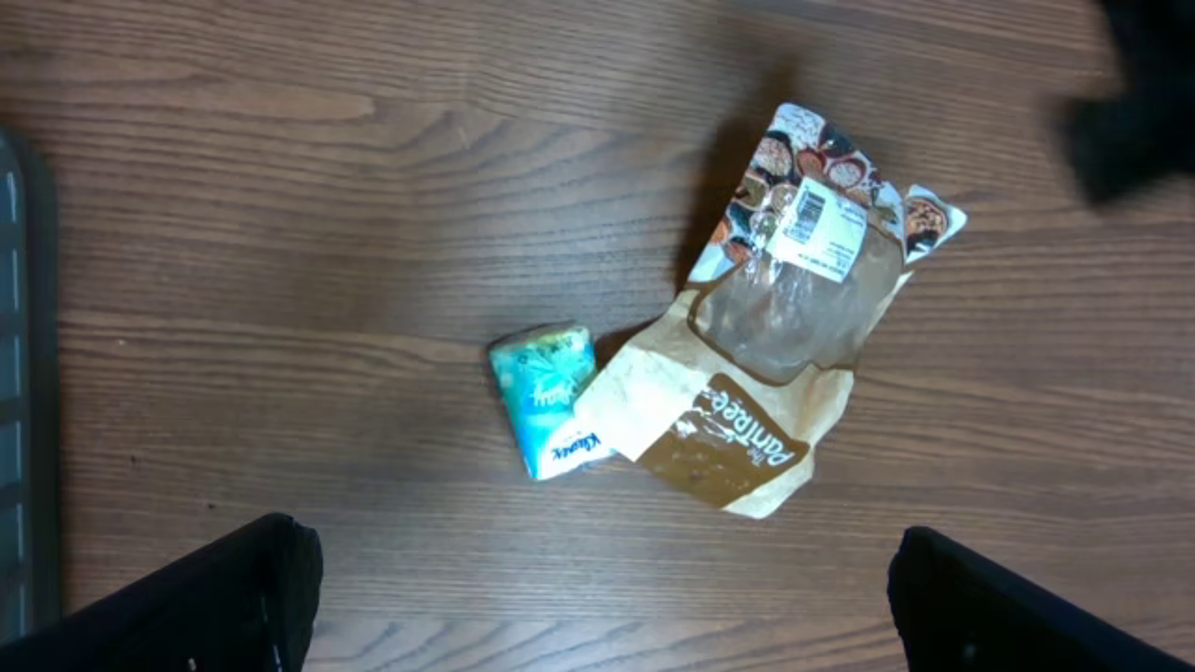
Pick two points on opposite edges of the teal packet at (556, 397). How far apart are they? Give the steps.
Actual size ~ 7.6 cm
Opposite edges: (533, 329), (579, 466)
Apparent size = sqrt((579 - 533)**2 + (466 - 329)**2) = 145 px
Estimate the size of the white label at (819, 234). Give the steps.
Actual size ~ 3.8 cm
Opposite edges: (804, 267), (839, 195)
Apparent size = sqrt((839 - 804)**2 + (267 - 195)**2) = 80 px
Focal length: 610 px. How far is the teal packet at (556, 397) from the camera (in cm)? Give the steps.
Depth = focal length * actual size / apparent size = 610 * 7.6 / 145 = 32.0 cm
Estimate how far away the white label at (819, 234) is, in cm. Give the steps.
Depth = focal length * actual size / apparent size = 610 * 3.8 / 80 = 29.0 cm
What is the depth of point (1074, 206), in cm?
39.1
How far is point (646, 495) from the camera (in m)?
0.36
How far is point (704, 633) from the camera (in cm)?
37.5
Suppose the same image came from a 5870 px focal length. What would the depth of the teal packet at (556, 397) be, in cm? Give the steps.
Depth = focal length * actual size / apparent size = 5870 * 7.6 / 145 = 307.7 cm
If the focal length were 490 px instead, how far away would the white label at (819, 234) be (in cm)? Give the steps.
Depth = focal length * actual size / apparent size = 490 * 3.8 / 80 = 23.3 cm
